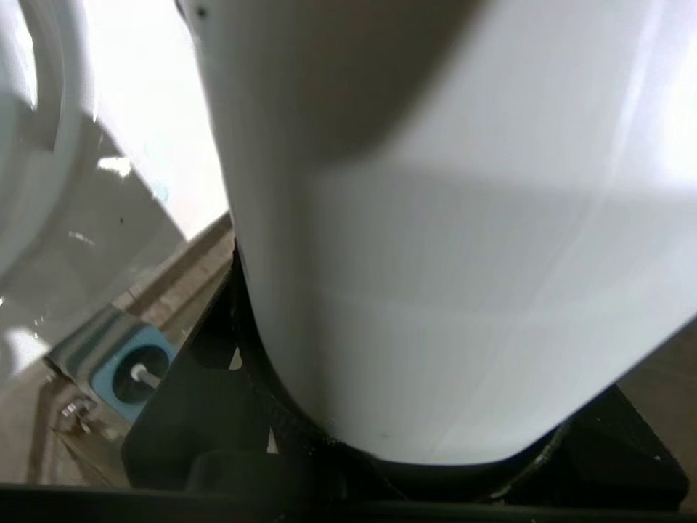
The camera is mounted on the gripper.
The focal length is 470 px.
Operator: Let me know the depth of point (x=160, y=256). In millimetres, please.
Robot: 307 millimetres
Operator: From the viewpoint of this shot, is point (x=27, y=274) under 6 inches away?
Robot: No
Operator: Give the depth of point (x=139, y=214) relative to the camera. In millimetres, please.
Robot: 289 millimetres
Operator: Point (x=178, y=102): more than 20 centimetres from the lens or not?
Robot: Yes
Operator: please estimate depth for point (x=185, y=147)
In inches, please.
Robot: 11.8 inches
